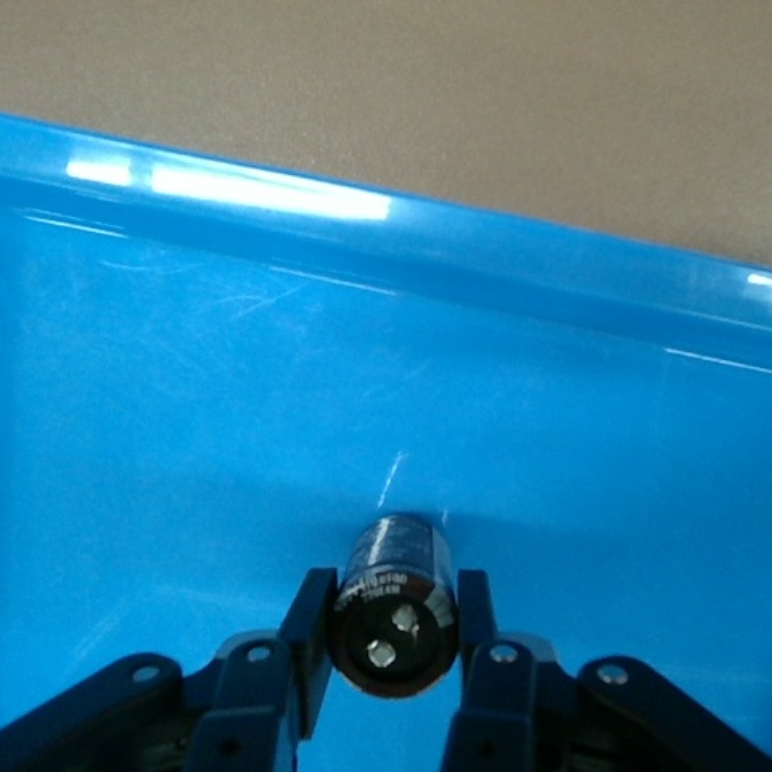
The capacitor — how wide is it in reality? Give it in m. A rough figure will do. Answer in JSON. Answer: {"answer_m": 0.03}
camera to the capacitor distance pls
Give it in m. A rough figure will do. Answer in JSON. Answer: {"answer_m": 0.14}
